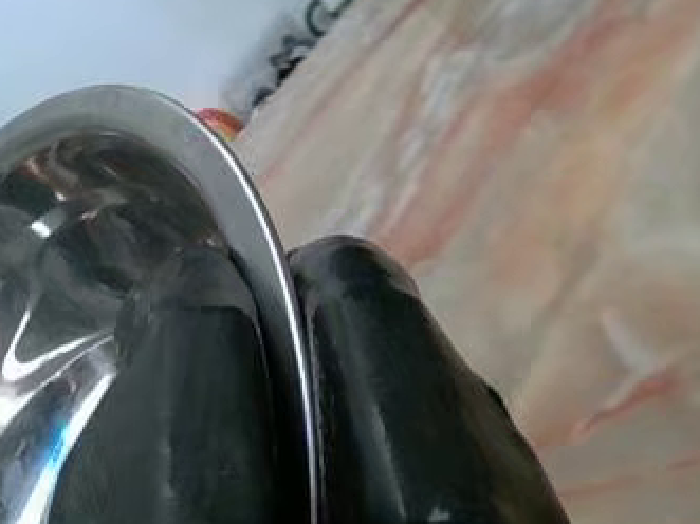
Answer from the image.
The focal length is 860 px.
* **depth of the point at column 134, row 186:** 0.138 m
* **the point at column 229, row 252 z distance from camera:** 0.090 m
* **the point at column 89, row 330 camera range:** 0.162 m
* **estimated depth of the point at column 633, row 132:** 0.353 m
